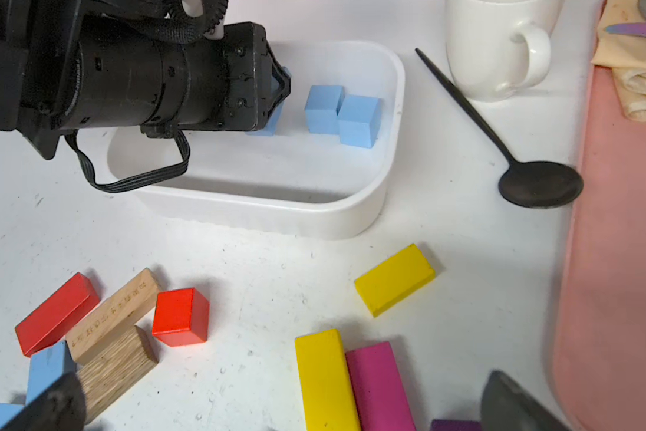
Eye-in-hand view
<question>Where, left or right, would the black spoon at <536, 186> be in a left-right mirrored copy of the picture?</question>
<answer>left</answer>
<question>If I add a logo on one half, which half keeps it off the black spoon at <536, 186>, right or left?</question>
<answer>left</answer>
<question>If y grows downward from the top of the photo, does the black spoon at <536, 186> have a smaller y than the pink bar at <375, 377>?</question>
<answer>yes</answer>
